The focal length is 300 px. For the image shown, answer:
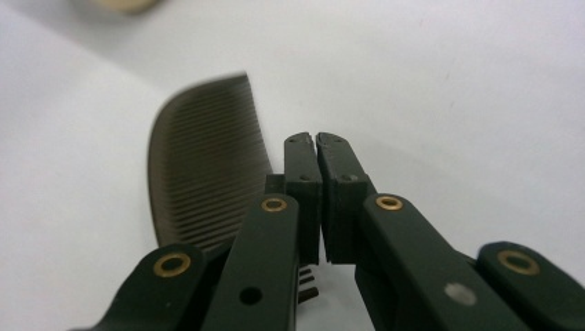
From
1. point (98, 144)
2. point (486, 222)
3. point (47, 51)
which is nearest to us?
point (486, 222)

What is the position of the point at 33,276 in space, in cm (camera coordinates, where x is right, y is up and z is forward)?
(-10.6, -4.6, 12.2)

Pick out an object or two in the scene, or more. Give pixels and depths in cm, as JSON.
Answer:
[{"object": "dark brown plastic comb", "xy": [207, 166], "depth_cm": 12.9}]

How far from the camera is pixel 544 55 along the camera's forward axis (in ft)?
0.438

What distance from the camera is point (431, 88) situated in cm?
13.4

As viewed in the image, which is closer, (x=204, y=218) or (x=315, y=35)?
(x=204, y=218)

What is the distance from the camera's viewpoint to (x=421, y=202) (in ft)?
0.380

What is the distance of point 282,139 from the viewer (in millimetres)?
133

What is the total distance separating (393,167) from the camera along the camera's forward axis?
0.122m

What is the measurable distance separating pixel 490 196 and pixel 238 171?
100mm

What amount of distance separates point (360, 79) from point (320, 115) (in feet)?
0.087

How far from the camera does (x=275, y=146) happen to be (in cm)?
13.2

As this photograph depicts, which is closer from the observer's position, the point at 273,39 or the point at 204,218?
the point at 204,218

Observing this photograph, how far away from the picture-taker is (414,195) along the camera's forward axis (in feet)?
0.385

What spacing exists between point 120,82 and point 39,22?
80mm

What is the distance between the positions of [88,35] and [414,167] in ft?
0.624

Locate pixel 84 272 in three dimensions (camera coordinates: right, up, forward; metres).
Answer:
(-0.084, -0.043, 0.120)

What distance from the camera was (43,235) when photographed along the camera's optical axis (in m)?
0.129
